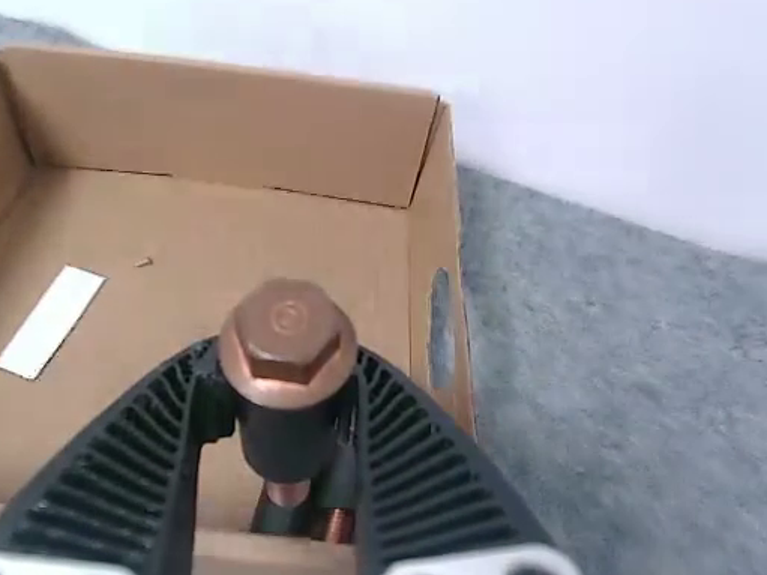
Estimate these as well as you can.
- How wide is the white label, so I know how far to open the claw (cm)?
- ~1.9 cm
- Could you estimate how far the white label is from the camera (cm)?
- ~27.0 cm
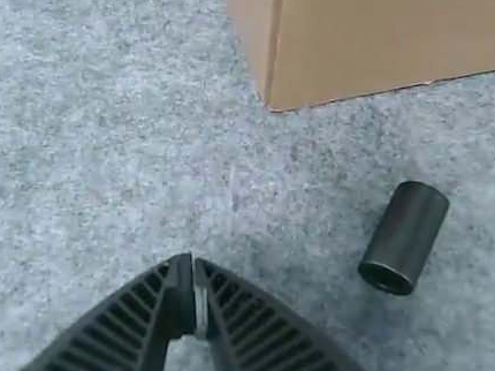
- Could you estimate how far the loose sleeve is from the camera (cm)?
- ~16.2 cm
